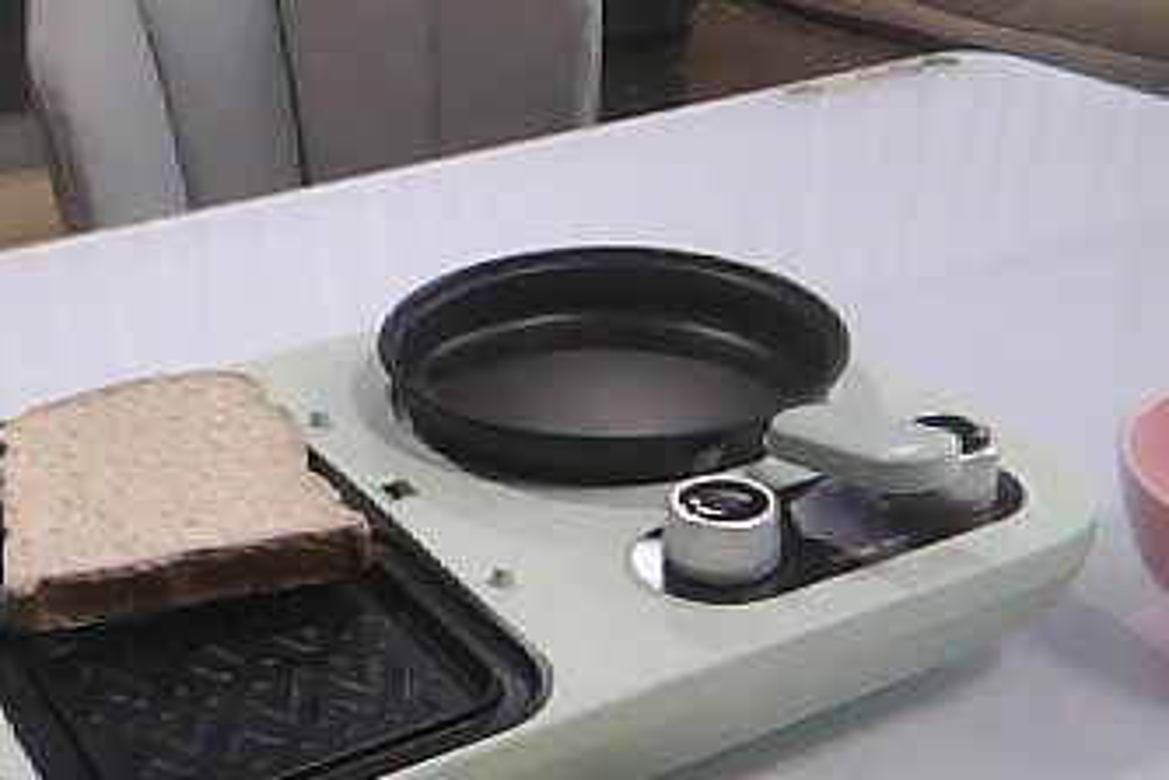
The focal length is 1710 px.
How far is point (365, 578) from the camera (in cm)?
51.5
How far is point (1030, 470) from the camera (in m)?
0.550
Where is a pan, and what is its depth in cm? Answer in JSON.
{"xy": [607, 362], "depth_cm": 64.2}
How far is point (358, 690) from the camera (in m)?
0.471
